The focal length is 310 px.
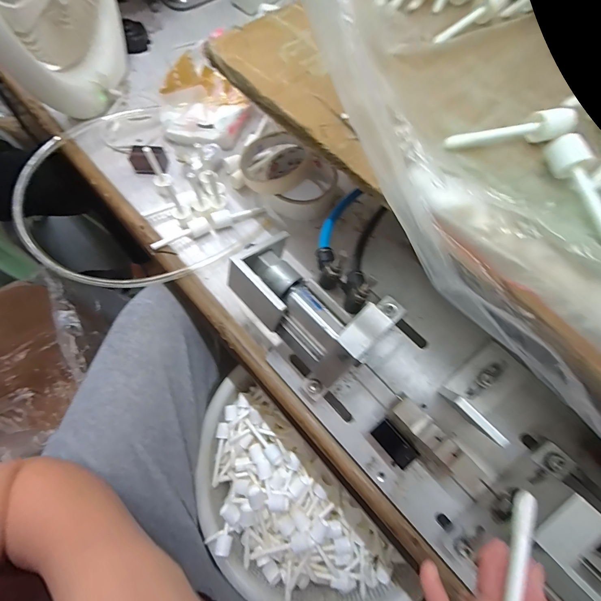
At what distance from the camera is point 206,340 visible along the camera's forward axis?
0.458 metres

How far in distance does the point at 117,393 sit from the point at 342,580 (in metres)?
0.352

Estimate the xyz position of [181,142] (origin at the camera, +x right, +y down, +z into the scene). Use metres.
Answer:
(-0.156, -0.208, 0.412)

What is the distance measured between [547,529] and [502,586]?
48 millimetres

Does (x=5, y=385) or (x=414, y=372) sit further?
(x=5, y=385)

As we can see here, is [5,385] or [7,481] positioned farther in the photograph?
[5,385]

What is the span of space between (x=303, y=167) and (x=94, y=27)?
35.0cm

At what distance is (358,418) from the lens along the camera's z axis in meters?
0.269

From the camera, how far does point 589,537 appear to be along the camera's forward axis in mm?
168

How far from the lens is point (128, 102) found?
438 millimetres

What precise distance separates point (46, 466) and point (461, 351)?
35.5 centimetres

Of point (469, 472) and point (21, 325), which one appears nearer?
point (469, 472)

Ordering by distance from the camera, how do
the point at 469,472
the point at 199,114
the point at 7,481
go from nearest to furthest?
the point at 469,472 < the point at 7,481 < the point at 199,114

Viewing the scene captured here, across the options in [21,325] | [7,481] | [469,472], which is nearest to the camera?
[469,472]

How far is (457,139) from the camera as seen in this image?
0.209m

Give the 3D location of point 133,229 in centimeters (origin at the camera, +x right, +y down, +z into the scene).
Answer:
(-19.1, -8.2, 35.8)

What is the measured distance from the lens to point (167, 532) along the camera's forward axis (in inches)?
14.06

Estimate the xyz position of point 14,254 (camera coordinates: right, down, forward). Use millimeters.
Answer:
(-741, -119, 809)

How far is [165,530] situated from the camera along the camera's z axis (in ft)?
1.170

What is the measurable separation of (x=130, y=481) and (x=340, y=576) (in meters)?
0.278

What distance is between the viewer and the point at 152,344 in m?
0.377

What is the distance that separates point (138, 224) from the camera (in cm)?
35.7

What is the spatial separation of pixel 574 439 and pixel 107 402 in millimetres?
441
